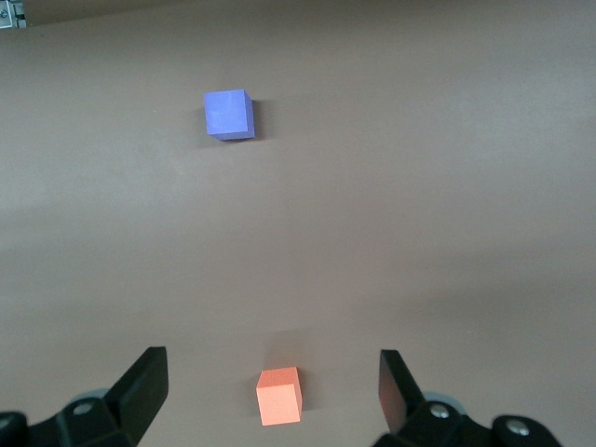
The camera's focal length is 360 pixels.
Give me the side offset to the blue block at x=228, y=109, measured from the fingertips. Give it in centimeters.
left: 8.8 centimeters
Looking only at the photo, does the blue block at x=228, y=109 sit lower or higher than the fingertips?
higher
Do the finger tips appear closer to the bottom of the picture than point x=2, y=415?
no
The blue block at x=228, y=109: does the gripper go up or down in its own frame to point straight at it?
up
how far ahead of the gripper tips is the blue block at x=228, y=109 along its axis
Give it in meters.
0.374 meters
